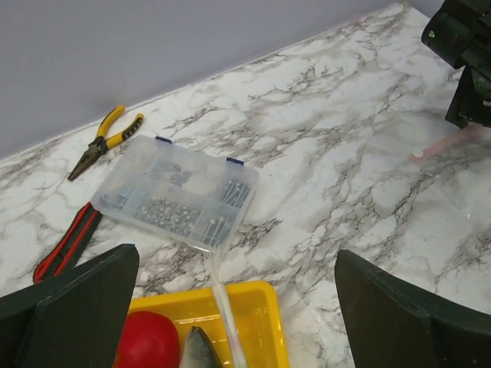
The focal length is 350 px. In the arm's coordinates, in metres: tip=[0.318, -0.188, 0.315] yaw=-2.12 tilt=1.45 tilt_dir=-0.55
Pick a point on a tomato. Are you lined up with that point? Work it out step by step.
Tomato: pixel (146, 363)
Going straight down, the gripper lands at: (244, 360)
Offset right in the picture ≈ -0.096 m
Offset up in the picture ≈ -0.005 m
Picture right, in the arm's axes = (cos(yaw), sin(yaw)) = (cos(-2.12), sin(-2.12)) = (-0.522, -0.853)
Picture up, in the arm's axes = (-sin(yaw), cos(yaw)) = (0.853, -0.522)
Move = offset right * picture right + offset up * picture up = -0.096 * (-0.522, -0.853) + (-0.005) * (0.853, -0.522) = (0.046, 0.084) m
Target = tip + move = (0.318, -0.188) + (0.046, 0.084) = (0.364, -0.104) m
Distance to move = sqrt(0.046^2 + 0.084^2) = 0.096 m
Lined up (within 0.02 m)? 0.096 >= 0.02, so no
